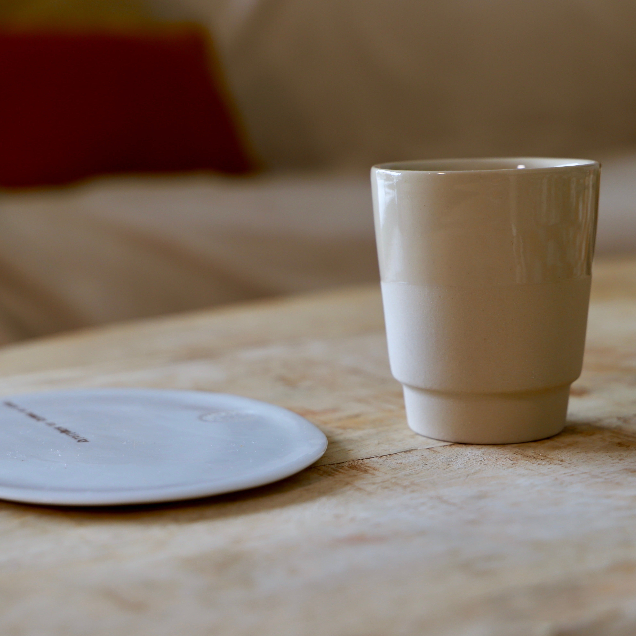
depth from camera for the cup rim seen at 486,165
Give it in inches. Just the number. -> 18.7
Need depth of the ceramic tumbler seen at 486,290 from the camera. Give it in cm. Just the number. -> 42.8
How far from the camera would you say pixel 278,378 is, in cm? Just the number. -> 54.3
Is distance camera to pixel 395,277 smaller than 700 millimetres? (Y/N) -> Y
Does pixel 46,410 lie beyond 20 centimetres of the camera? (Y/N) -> Y
